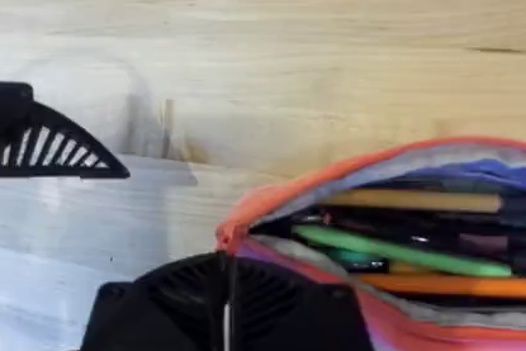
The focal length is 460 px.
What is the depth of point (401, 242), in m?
0.254
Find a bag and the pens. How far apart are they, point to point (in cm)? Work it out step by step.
Bag: pixel (420, 241), depth: about 25.1 cm
Pens: pixel (445, 260), depth: about 24.6 cm
Difference in the image plane: about 1.5 cm
Depth difference = 25.1 - 24.6 = 0.5 cm
Total distance = sqrt(difference in the image plane^2 + depth difference^2) = sqrt(1.5^2 + 0.5^2) = 1.6 cm
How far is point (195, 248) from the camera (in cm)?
33.8
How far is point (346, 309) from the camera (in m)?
0.136
